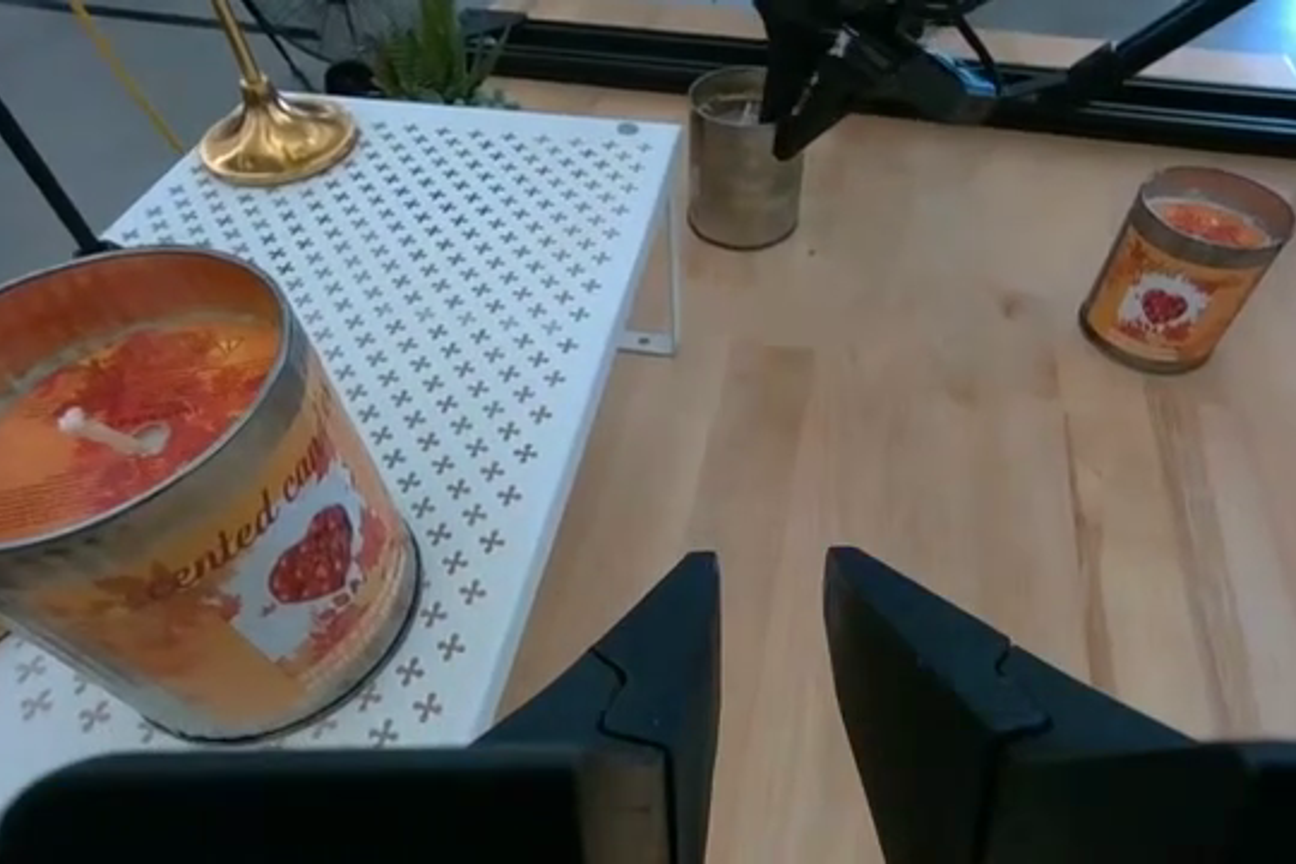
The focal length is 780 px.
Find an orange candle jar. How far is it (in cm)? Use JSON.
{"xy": [162, 519], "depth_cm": 12.6}
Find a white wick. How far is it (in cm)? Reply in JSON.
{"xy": [75, 421], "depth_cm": 15.7}
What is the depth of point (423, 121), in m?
0.363
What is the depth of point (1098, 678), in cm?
33.7
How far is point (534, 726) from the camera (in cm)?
6.1
